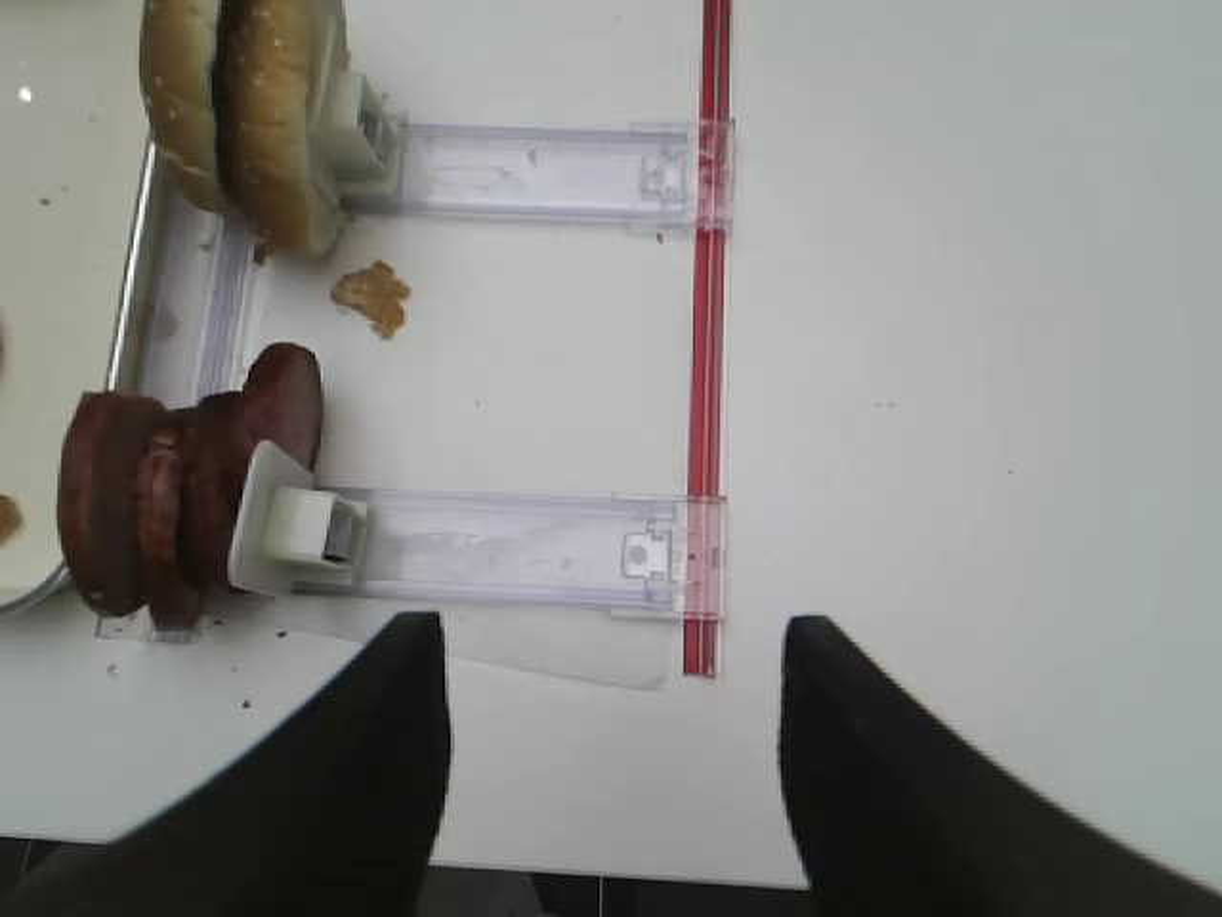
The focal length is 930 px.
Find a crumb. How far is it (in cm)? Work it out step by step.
Location: (371, 291)
Edges: (348, 273), (403, 314)
Apparent span = √((403 − 348)² + (314 − 273)²) = 69 px
True span ≈ 2.4 cm
Depth = focal length × true span / apparent span = 930 × 2.4 / 69 = 32.3 cm
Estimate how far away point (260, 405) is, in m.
0.256
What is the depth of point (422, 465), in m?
0.303
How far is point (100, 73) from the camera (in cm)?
33.9
